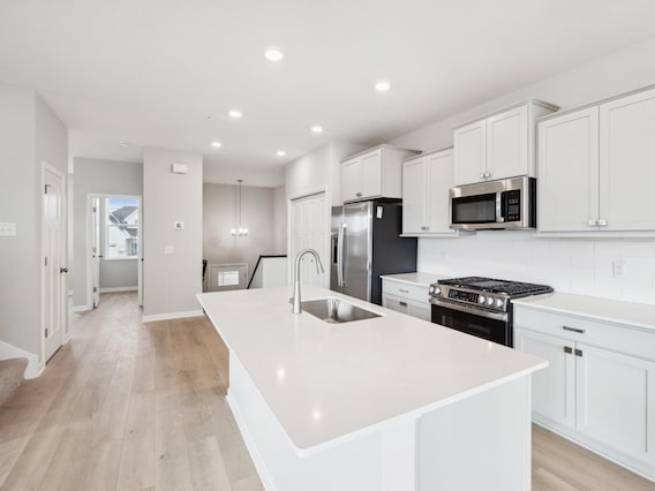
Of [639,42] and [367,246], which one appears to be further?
[367,246]

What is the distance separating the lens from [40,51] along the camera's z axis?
102 inches

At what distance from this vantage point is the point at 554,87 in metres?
2.75

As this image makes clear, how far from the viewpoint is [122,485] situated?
6.24 ft

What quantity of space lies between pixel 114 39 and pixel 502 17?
253 cm

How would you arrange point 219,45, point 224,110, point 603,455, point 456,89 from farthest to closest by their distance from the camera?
point 224,110
point 456,89
point 219,45
point 603,455

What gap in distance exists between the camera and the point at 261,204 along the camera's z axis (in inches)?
353

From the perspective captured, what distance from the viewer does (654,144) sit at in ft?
6.37

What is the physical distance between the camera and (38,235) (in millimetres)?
3398

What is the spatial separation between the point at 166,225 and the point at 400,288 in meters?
3.90

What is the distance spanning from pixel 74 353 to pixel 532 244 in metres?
4.94

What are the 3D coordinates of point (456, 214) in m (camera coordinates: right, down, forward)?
(1.22, -0.29, 3.19)

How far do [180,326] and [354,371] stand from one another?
15.0 ft

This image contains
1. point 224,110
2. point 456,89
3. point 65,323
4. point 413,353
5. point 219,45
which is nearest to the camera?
point 413,353

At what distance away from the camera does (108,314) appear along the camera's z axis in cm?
607

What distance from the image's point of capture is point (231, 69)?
2.79 meters

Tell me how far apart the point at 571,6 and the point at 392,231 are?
2471 millimetres

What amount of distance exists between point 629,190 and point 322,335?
6.85ft

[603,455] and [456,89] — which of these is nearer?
[603,455]

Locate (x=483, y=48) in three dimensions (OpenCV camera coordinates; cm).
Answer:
(111, -139, 239)

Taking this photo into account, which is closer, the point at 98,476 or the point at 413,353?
the point at 413,353

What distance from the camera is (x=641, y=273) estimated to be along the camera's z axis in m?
2.22

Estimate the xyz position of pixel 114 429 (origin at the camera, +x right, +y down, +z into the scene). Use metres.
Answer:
(-1.47, 1.28, 2.46)
